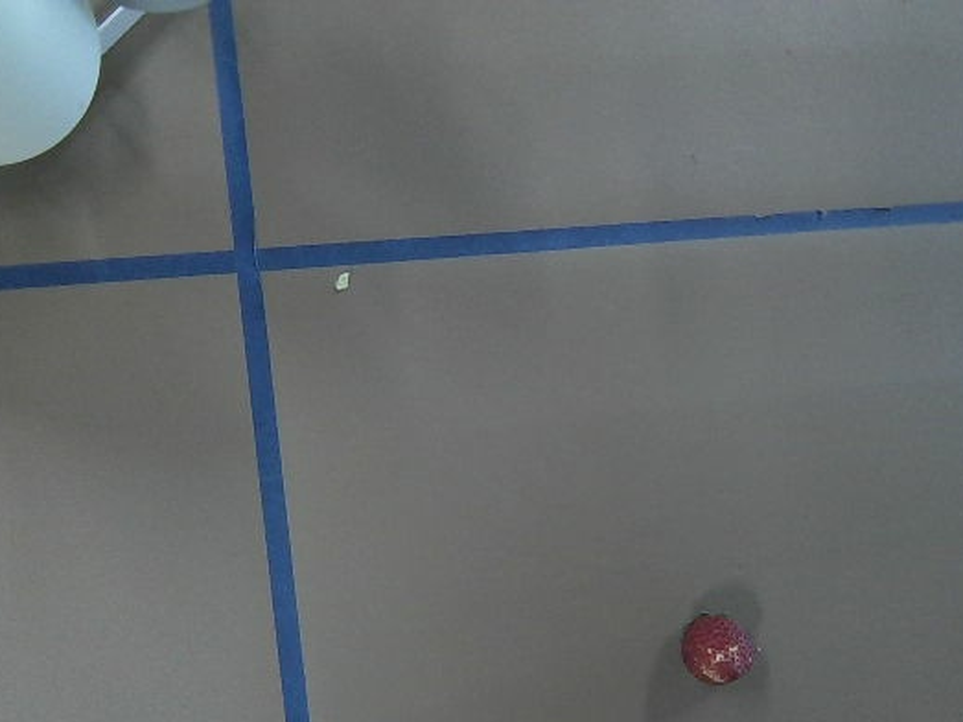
the strawberry width = 30 mm
